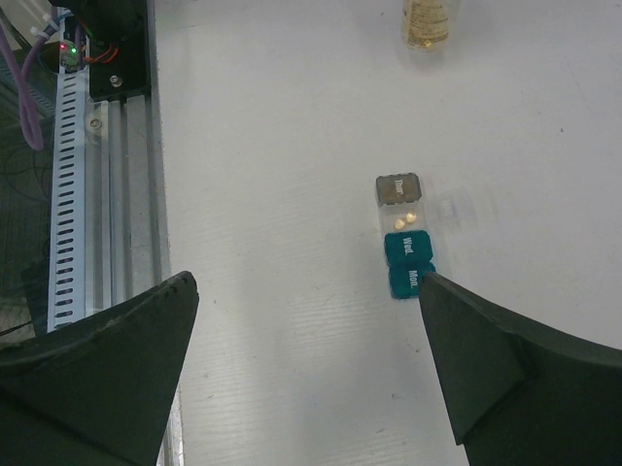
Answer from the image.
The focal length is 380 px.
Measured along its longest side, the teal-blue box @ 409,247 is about 1.6 in.
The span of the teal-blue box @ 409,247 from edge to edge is 1.1 in.
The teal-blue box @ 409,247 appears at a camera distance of 13.0 in.
